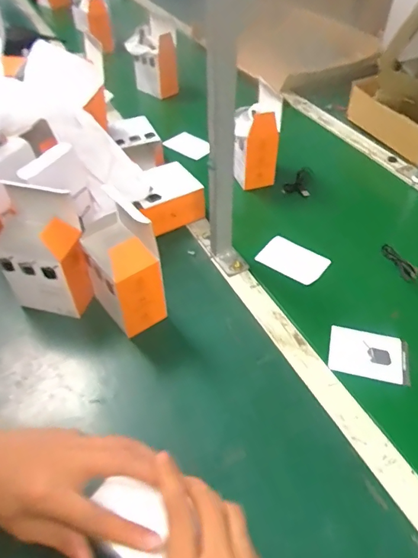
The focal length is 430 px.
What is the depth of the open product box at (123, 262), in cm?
57.6
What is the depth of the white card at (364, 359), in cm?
57.2
